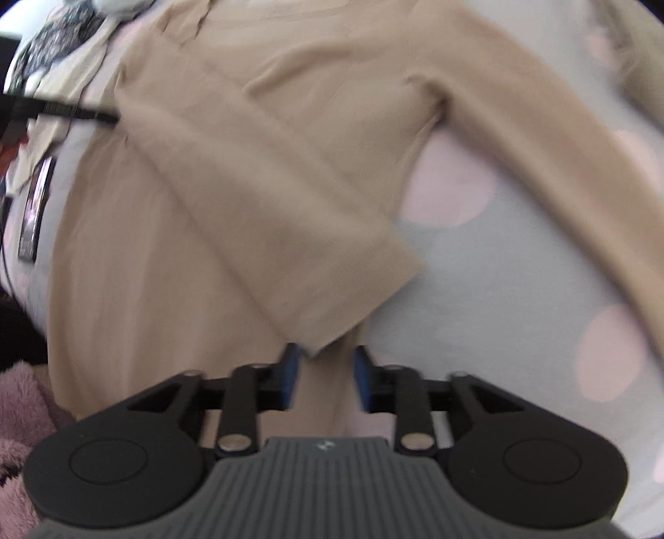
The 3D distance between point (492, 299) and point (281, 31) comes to 29.9 centimetres.
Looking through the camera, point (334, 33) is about 21.4 centimetres away.
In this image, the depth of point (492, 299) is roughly 17.0 centimetres.
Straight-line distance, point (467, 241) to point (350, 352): 9.9 centimetres.
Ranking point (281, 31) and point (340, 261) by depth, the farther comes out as point (281, 31).
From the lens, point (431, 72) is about 17.2 centimetres away.
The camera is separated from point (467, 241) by 17.6 centimetres.
